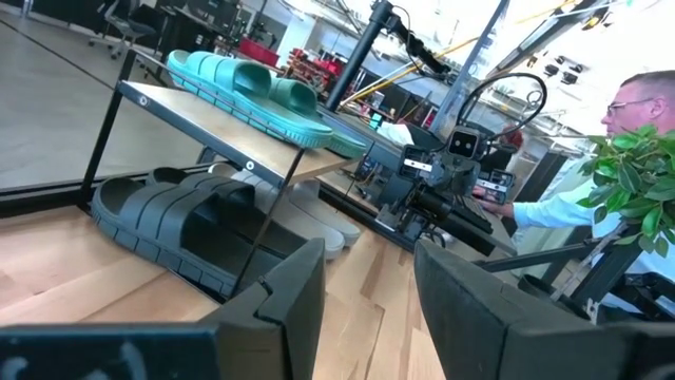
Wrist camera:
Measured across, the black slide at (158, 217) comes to 0.095 meters.
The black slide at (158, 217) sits 0.357 meters from the camera.
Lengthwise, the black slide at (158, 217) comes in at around 0.177 meters.
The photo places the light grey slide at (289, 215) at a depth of 0.530 meters.
